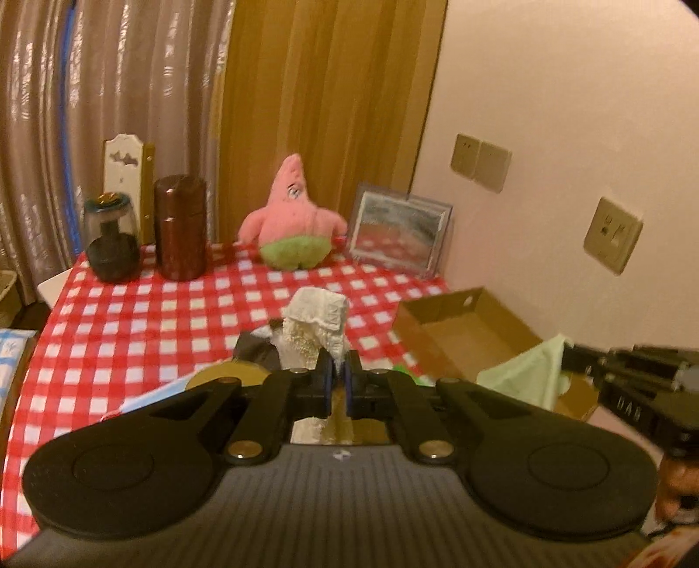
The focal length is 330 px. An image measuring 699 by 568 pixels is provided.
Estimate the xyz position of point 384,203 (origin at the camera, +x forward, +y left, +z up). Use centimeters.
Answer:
(71.2, -9.9, 16.4)

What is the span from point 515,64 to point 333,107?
41.1 cm

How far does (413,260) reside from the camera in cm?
72.3

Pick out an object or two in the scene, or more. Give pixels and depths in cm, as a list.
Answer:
- green cloth [524,376]: 21.2 cm
- cream towel [317,321]: 14.1 cm

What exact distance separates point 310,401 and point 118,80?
159.4cm

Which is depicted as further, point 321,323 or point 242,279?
point 242,279

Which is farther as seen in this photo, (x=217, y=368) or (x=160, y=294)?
(x=160, y=294)

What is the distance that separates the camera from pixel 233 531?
3.7cm

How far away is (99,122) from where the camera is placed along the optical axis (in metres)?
1.075

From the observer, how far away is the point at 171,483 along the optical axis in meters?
0.045

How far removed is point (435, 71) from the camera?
2.264 feet

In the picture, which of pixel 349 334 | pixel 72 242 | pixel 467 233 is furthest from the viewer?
pixel 72 242

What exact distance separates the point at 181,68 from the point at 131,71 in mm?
248

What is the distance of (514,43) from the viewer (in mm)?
450

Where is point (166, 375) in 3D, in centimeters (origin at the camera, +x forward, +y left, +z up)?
(40.6, 24.9, -14.3)

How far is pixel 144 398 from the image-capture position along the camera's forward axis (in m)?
0.361

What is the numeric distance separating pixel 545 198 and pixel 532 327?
0.768 ft

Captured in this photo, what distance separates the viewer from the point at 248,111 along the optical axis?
0.611m
